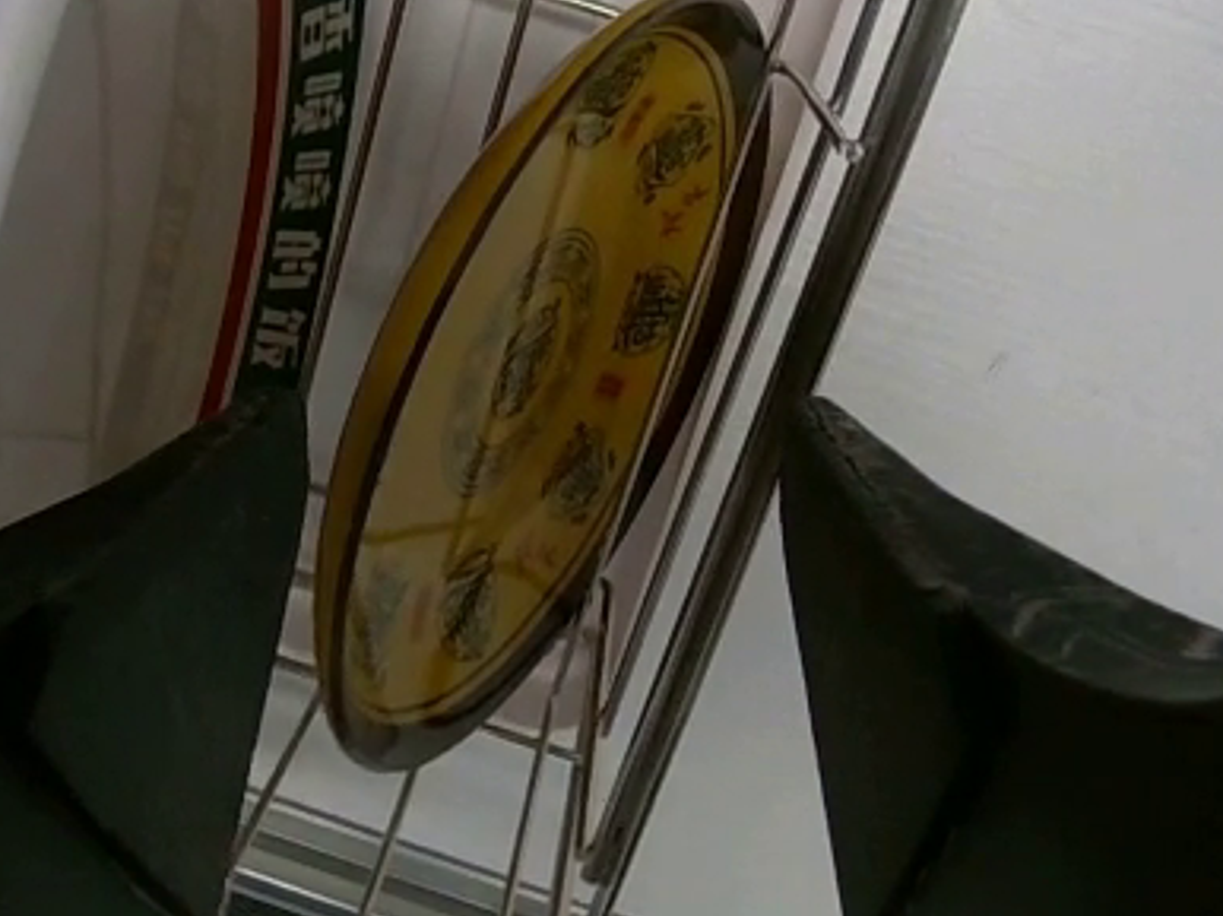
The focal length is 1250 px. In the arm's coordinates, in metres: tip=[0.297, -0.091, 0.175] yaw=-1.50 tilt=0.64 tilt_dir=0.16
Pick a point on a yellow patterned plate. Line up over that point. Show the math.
Yellow patterned plate: pixel (511, 388)
Where the gripper would land: (588, 251)
Error right in the image ≈ -0.014 m
Error up in the image ≈ -0.024 m
Image right, in the arm's axes = (cos(yaw), sin(yaw)) = (cos(-1.50), sin(-1.50)) = (0.071, -0.997)
Image up, in the arm's axes = (-sin(yaw), cos(yaw)) = (0.997, 0.071)
Move = error right · image right + error up · image up = -0.014 · (0.071, -0.997) + (-0.024) · (0.997, 0.071) = (-0.025, 0.012) m
Target = tip + move = (0.297, -0.091) + (-0.025, 0.012) = (0.272, -0.079) m
Length of the move = √((-0.025)² + 0.012²) = 0.028 m
Lined up before moving (within 0.02 m)? 0.028 ≥ 0.02, so no
